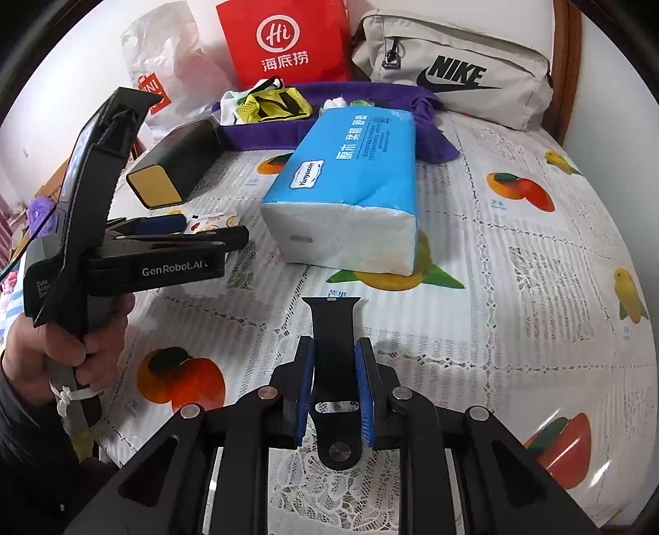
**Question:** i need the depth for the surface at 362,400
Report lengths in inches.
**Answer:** 3.2

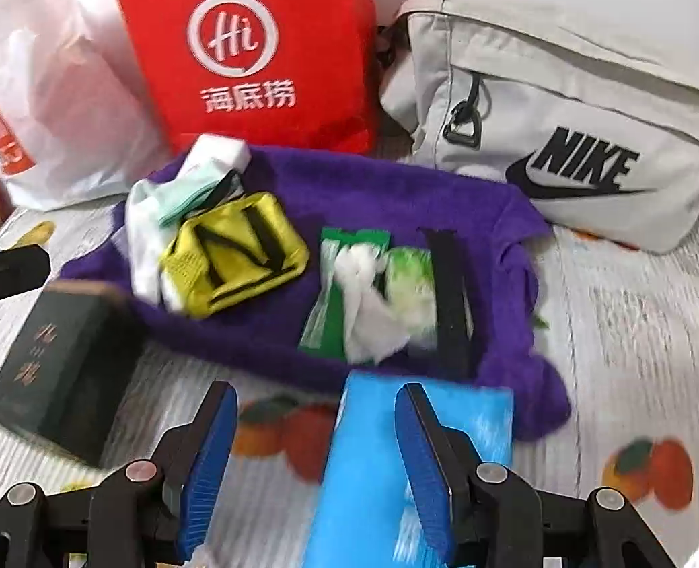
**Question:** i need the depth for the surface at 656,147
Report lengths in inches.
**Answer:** 10.5

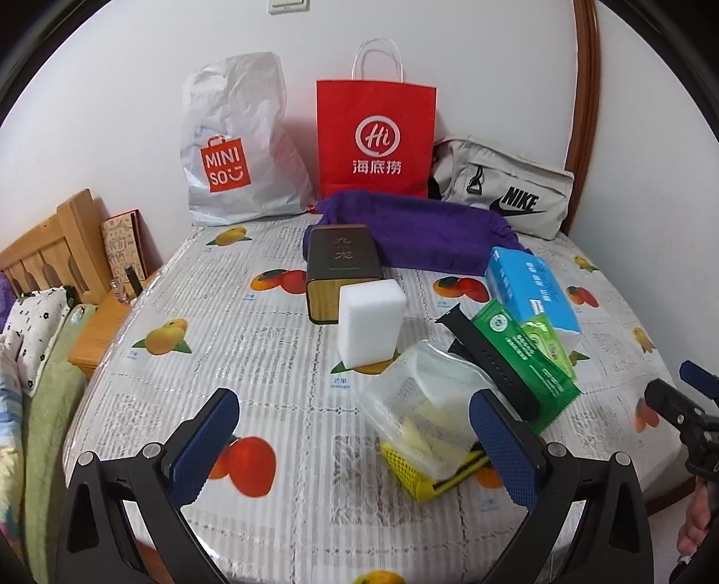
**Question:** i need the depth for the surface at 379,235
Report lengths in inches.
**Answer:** 17.8

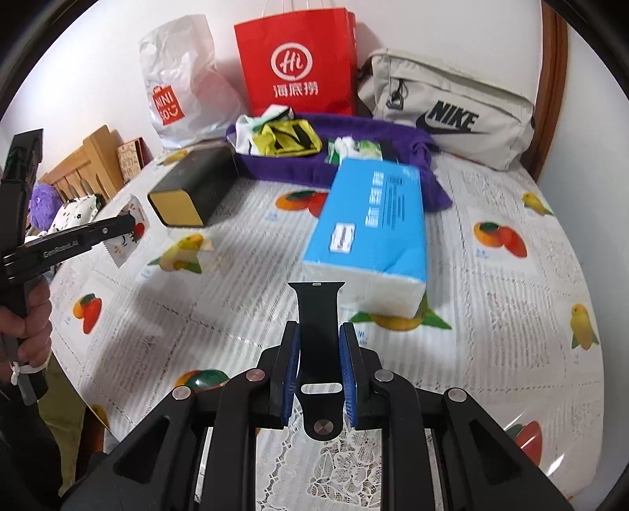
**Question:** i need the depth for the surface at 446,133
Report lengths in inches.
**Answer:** 13.5

